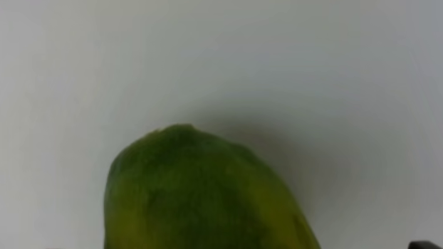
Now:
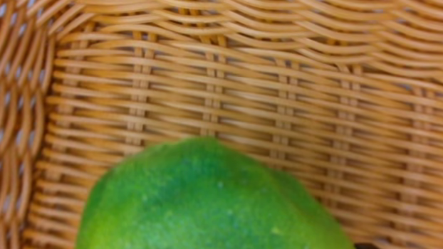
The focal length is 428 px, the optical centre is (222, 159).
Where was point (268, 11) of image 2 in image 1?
out of view
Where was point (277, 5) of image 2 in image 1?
out of view
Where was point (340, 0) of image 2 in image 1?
out of view
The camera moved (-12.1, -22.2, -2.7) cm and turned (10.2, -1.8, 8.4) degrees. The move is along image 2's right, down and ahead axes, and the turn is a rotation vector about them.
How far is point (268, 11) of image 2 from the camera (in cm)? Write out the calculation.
Same point in image 1: out of view, so can't triangulate
Depth by eye: about 17.3 cm
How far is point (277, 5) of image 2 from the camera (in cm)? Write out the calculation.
Same point in image 1: out of view, so can't triangulate
Depth by eye: about 17.1 cm
